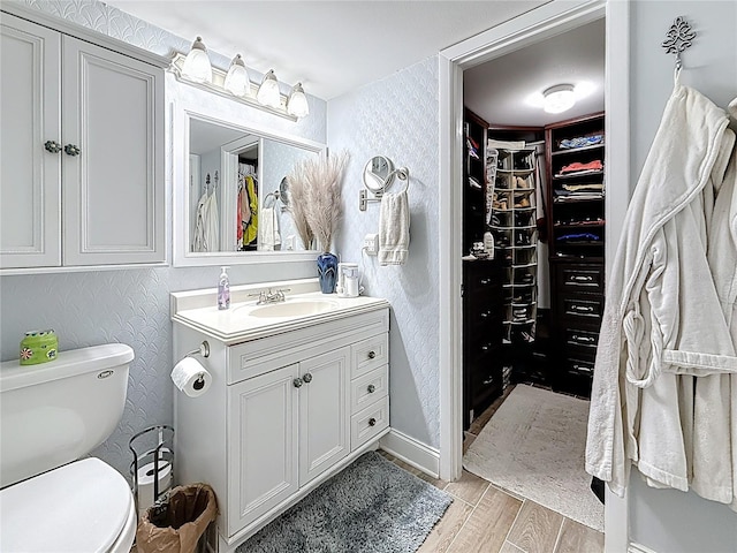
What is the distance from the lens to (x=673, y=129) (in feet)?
3.66

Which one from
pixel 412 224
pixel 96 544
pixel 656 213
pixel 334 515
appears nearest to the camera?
pixel 96 544

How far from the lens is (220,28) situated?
162 centimetres

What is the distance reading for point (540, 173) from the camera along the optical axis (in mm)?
3287

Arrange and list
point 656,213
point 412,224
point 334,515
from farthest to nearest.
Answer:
point 412,224 → point 334,515 → point 656,213

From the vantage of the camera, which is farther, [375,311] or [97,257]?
[375,311]

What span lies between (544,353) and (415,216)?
2087 mm

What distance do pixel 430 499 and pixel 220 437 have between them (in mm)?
1044

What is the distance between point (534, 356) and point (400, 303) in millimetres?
1870

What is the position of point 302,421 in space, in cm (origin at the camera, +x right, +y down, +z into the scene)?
(-29, 64, 157)

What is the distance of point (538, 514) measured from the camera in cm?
162

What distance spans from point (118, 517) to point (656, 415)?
5.36 ft

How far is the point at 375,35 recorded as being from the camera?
1.66 metres

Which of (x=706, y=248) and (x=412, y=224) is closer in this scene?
(x=706, y=248)

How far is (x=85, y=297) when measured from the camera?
4.73 ft

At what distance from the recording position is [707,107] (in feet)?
3.53

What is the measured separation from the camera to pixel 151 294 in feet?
5.32

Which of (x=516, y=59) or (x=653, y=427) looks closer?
(x=653, y=427)

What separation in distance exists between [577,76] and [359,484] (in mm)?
2724

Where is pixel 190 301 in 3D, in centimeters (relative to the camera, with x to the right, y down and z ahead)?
(-86, 12, 171)

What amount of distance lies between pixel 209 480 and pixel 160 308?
783mm

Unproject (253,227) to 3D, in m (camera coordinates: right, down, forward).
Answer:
(-0.65, -0.28, 2.02)

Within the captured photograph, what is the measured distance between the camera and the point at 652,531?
1280mm
